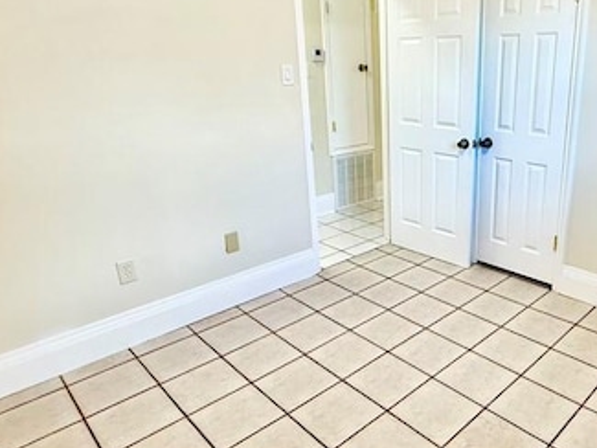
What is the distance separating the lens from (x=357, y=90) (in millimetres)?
4541

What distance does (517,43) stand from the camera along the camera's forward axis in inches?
102

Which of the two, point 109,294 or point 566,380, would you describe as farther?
point 109,294

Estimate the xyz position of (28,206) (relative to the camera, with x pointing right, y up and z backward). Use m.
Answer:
(-1.11, 0.08, -2.43)

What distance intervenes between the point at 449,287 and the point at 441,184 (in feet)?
2.37

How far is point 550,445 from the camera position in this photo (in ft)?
5.56

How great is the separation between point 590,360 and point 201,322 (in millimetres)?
2097

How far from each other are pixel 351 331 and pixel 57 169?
158cm

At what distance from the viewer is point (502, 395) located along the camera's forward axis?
1.99 meters

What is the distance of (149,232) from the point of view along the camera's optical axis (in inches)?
108

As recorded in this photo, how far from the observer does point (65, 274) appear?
2.58m

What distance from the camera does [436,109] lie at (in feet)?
10.1

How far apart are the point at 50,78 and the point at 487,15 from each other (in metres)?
2.30

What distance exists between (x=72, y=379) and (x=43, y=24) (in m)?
1.58

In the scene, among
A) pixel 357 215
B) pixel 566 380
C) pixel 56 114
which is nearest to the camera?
pixel 566 380

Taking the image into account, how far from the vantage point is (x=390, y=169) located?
3.60 m

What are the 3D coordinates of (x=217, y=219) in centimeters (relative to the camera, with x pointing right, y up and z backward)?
(-41, 3, -294)

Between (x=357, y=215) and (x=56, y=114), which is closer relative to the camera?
(x=56, y=114)

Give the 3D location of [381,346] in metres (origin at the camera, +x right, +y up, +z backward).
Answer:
(0.45, -0.63, -2.47)

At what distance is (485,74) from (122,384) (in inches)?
102

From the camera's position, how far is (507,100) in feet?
9.00

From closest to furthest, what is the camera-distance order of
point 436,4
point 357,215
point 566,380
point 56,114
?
point 566,380
point 56,114
point 436,4
point 357,215

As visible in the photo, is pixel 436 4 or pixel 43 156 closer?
pixel 43 156
